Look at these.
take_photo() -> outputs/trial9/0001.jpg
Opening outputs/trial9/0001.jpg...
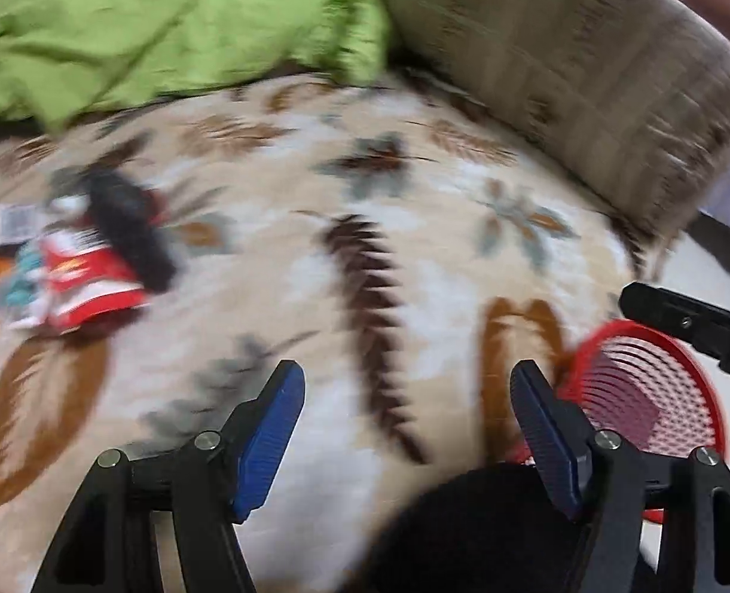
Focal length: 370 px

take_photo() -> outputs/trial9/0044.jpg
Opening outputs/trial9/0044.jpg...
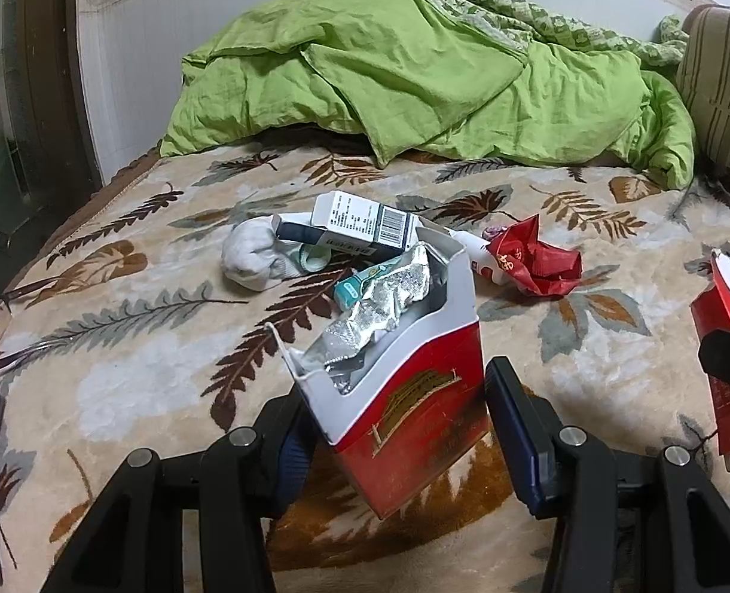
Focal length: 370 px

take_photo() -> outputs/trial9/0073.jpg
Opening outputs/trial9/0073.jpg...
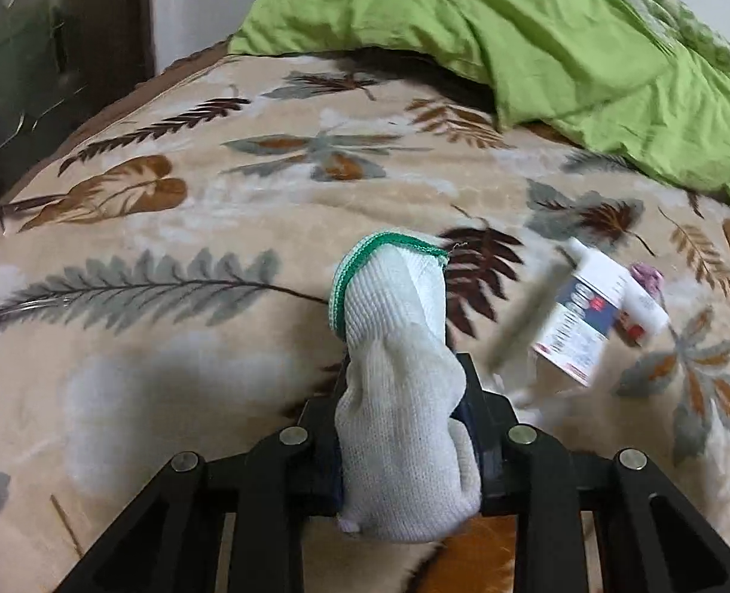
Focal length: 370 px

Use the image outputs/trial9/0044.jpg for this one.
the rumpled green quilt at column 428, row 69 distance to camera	496 millimeters.
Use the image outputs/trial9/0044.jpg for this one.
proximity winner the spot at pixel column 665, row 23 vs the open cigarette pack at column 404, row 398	The open cigarette pack at column 404, row 398.
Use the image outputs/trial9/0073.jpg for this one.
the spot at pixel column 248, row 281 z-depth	206 millimeters.
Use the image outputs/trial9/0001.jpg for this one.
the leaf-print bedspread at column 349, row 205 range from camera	361 millimeters.
